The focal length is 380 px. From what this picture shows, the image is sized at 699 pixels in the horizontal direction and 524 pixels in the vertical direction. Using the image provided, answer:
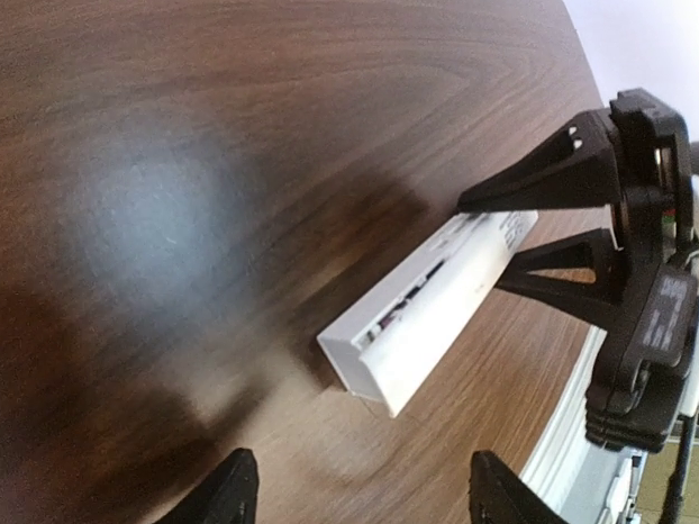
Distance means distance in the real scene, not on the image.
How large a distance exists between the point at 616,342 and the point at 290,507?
124mm

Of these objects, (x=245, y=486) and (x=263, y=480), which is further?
(x=263, y=480)

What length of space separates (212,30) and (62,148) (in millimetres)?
68

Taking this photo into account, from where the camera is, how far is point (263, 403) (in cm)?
12.1

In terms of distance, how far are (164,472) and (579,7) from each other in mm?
785

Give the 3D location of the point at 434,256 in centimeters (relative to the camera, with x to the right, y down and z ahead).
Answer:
(3.5, -0.2, 15.3)

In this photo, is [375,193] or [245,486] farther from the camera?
[375,193]

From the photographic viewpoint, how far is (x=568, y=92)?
1.204 feet

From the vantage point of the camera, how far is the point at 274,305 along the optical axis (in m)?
0.126

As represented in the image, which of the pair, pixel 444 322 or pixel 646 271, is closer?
pixel 646 271

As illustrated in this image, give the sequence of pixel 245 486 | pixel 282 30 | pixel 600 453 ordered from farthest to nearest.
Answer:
pixel 600 453
pixel 282 30
pixel 245 486

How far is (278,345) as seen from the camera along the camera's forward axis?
0.126 meters

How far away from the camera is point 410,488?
163mm

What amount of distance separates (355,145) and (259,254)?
0.064 metres

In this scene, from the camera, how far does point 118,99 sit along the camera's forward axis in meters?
0.095

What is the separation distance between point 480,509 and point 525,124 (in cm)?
27.7

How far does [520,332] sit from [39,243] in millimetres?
260

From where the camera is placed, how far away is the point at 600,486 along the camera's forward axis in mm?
412

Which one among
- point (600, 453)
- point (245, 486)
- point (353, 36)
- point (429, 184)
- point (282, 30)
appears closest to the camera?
point (245, 486)

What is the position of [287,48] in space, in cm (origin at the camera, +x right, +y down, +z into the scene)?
(-2.5, -8.5, 13.4)

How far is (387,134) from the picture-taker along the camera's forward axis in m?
0.166

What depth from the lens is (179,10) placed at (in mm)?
106

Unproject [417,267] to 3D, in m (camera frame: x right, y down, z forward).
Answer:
(0.027, 0.002, 0.149)
